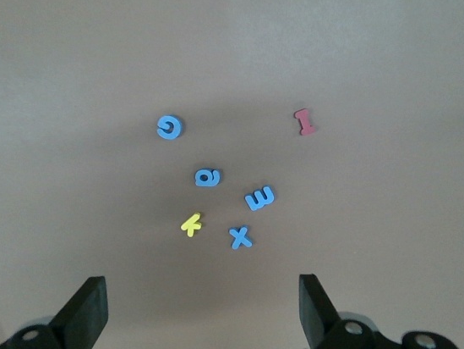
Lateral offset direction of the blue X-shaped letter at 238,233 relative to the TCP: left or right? The blue X-shaped letter at 238,233? right.
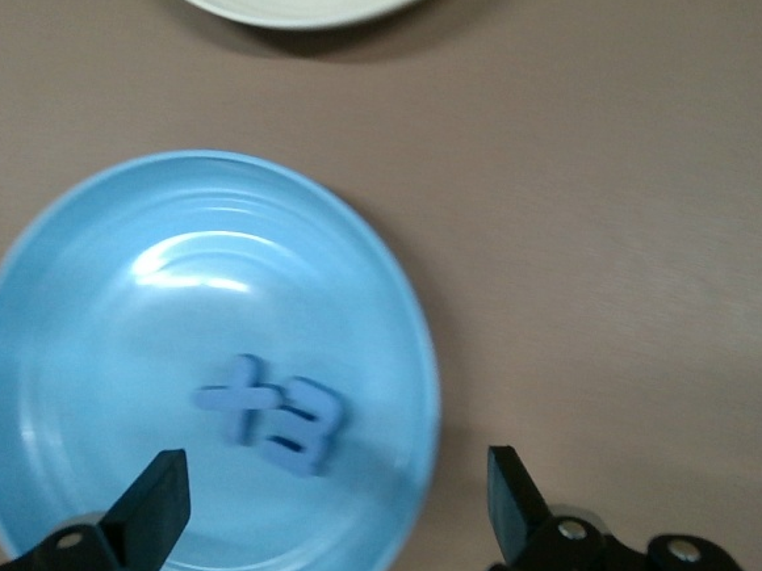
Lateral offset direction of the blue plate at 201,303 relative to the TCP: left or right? The blue plate at 201,303? left.
